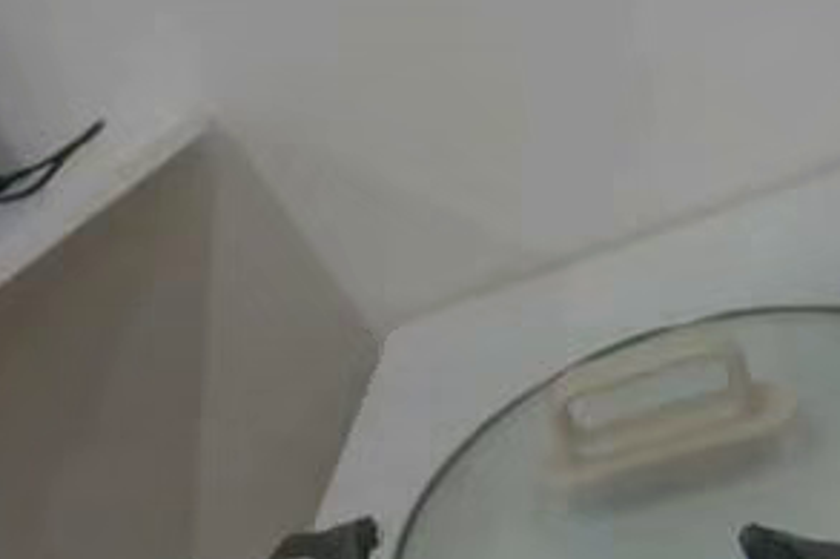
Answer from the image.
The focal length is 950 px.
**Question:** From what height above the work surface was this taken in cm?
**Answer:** about 27.1 centimeters

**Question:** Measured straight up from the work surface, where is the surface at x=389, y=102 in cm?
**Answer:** about 15.4 centimeters

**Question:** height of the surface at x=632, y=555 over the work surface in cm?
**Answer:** about 0.0 centimeters

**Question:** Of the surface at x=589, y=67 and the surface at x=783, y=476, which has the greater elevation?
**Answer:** the surface at x=589, y=67

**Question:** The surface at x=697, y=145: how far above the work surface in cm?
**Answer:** about 4.6 centimeters

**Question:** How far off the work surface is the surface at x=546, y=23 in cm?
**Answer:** about 16.3 centimeters

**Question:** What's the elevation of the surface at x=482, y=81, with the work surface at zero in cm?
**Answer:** about 14.3 centimeters

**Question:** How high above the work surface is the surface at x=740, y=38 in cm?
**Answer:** about 10.7 centimeters

